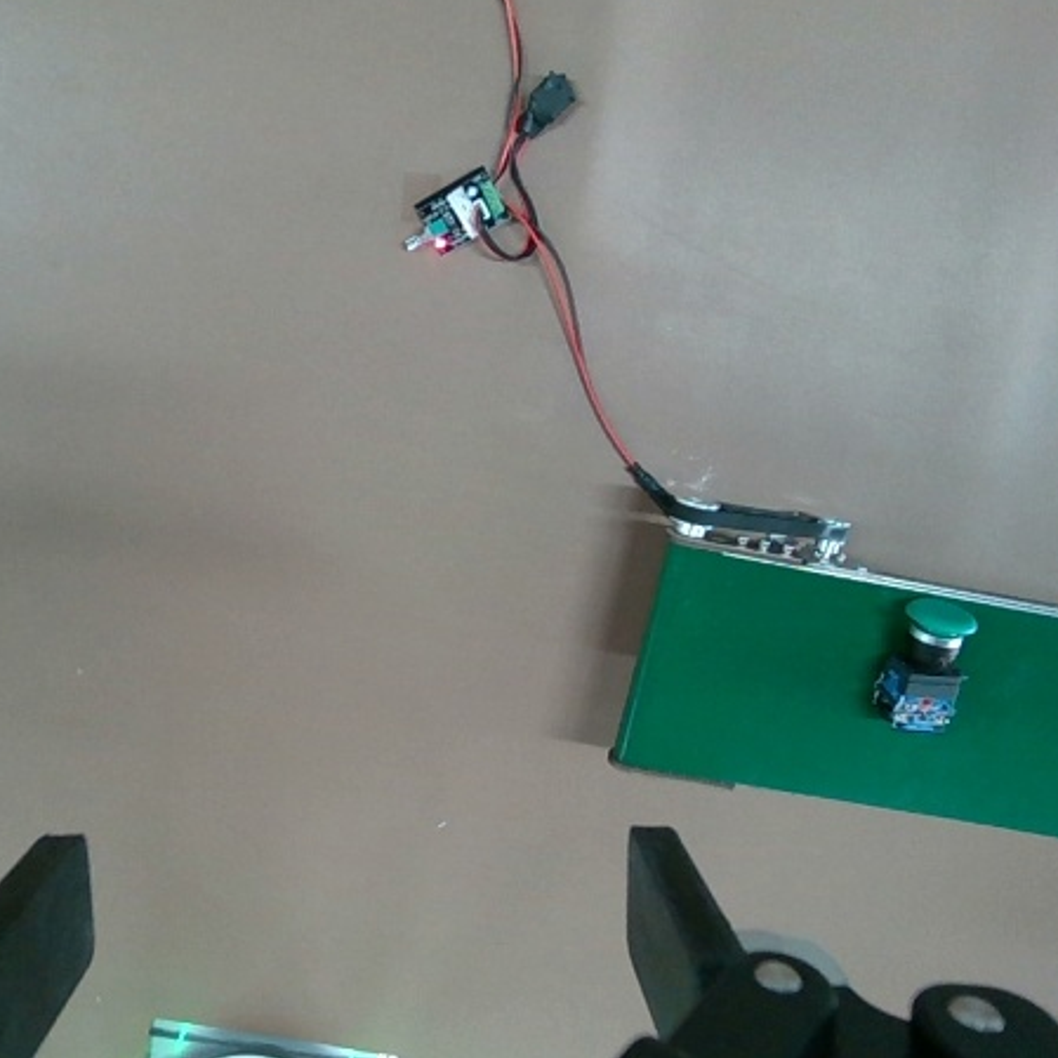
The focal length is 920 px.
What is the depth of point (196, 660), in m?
0.64
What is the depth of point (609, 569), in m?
0.63
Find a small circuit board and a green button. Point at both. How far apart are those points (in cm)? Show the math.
Small circuit board: at (470, 203), depth ≈ 55.9 cm
Green button: at (946, 620), depth ≈ 55.6 cm
Gap across the image ≈ 38.8 cm
Depth gap = 55.9 - 55.6 = 0.3 cm
Straight-line distance = √(gap across the image² + depth gap²) = √(38.8² + 0.3²) = 38.8 cm
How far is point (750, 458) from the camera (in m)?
0.61
